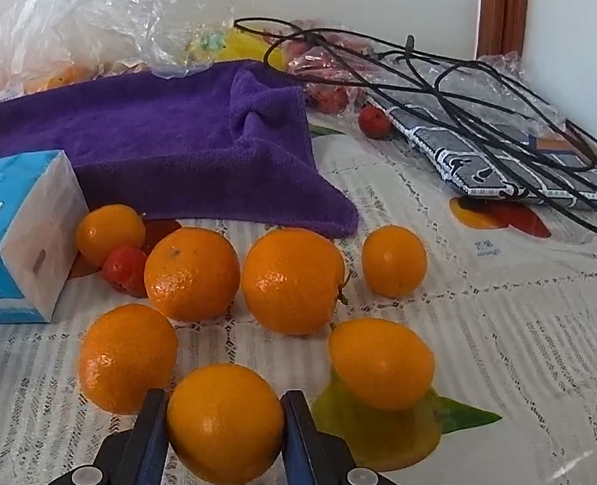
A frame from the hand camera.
1. Any idea how far the small red fruit @ <125, 266> is from the point @ <511, 135> (centimetres)? Reply in plain English.
Somewhere around 34.5cm.
2. Could you estimate how far the point @ <511, 135> is from the camera (centimetres)? Reply in plain English.
Roughly 33.6cm.
3. As seen in the photo, which lies farther from the camera: the small red fruit @ <125, 266> or the spot at <221, 19>? Reply in plain English.
The spot at <221, 19>, I'd say.
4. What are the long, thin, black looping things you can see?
Black cables
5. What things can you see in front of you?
I can see orange fruits, small red fruits, a purple cloth, a blue and white packet, black cables, clear plastic bags and a grey patterned item on a printed tablecloth.
6. Which is farther away in this picture, the spot at <427, 455> or the spot at <376, 98>? Reply in plain English.
Looks like the spot at <376, 98>.
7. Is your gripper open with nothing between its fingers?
No, an orange fruit is between them.
